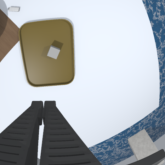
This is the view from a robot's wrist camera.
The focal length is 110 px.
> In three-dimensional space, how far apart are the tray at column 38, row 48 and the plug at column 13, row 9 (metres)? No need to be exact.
0.16 metres
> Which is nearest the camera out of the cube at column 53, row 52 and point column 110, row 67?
The cube at column 53, row 52
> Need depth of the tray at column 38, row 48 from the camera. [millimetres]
335 millimetres
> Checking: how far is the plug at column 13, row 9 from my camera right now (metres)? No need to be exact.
0.25 metres
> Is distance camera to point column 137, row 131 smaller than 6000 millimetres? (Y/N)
Y
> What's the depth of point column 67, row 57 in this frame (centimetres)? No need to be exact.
37 centimetres
